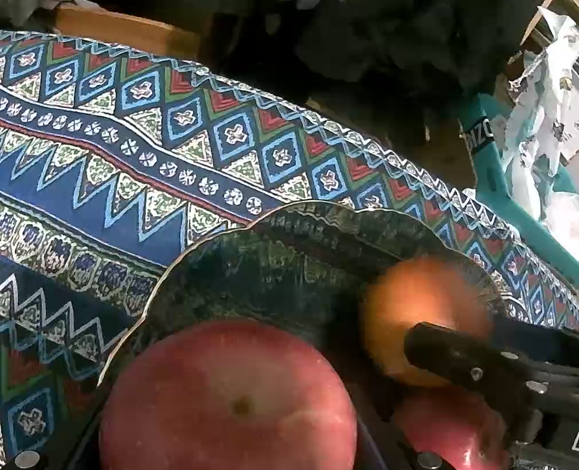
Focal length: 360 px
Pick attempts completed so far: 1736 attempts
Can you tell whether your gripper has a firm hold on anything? No, it's not clear from this view
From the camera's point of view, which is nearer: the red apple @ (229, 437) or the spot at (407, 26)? Going with the red apple @ (229, 437).
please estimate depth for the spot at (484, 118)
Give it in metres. Somewhere near 0.470 m.
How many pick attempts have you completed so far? I have completed 1736 pick attempts so far.
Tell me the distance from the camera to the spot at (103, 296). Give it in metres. 0.164 m, roughly.
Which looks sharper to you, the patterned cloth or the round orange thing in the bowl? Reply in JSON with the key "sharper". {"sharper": "patterned cloth"}
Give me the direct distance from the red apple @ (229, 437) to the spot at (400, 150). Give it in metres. They're about 0.688 m apart.
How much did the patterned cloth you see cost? Can't tell from the photo
